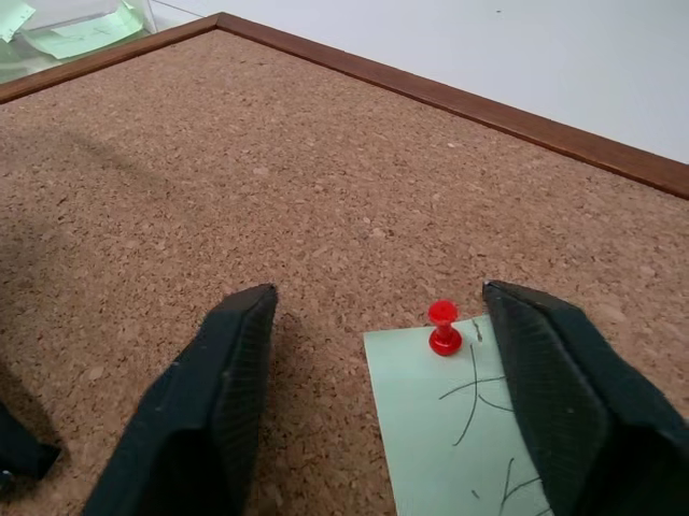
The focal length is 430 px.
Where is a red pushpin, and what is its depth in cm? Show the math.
Location: (441, 326)
Endpoints: (443, 300), (445, 355)
Span in the image = √((445 − 443)² + (355 − 300)²) = 55 px
True span ≈ 1.3 cm
Depth = focal length × true span ÷ span in the image = 430 × 1.3 ÷ 55 = 10.2 cm
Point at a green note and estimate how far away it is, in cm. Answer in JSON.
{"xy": [475, 430], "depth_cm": 8.7}
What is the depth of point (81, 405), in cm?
9.5
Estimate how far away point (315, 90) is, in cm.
19.7
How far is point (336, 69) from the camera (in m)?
0.212
